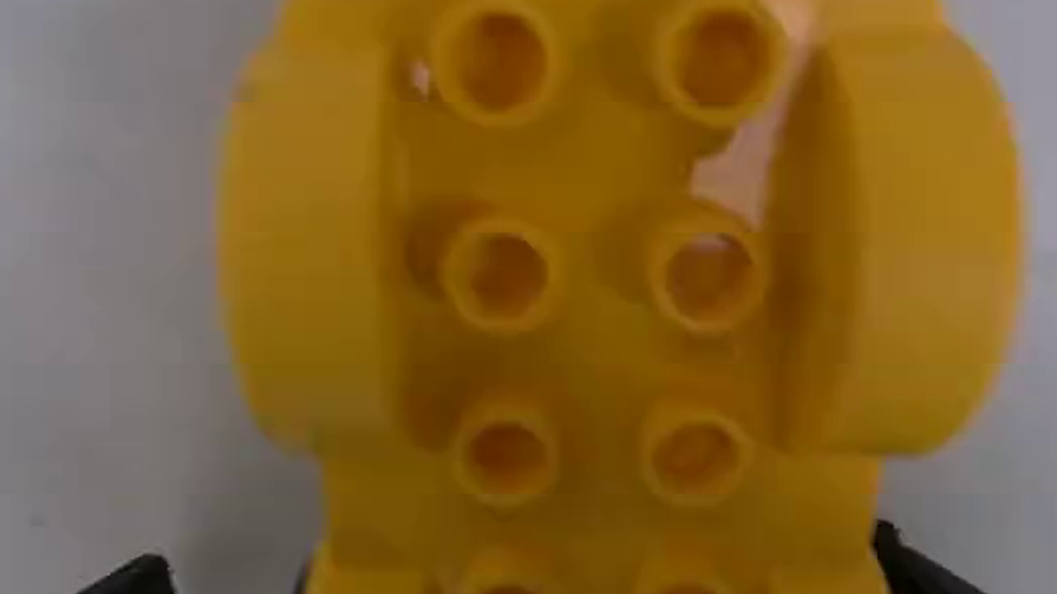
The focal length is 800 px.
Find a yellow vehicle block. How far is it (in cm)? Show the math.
Position in the image: (596, 215)
Endpoints: (237, 368), (998, 368)
Size in pixels = 998 − 237 = 761 px
Physical size ≈ 5.7 cm
Distance = focal length × physical size ÷ size in pixels = 800 × 5.7 ÷ 761 = 6.0 cm
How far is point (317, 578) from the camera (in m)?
0.07
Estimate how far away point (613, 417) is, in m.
0.07
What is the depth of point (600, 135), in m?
0.06
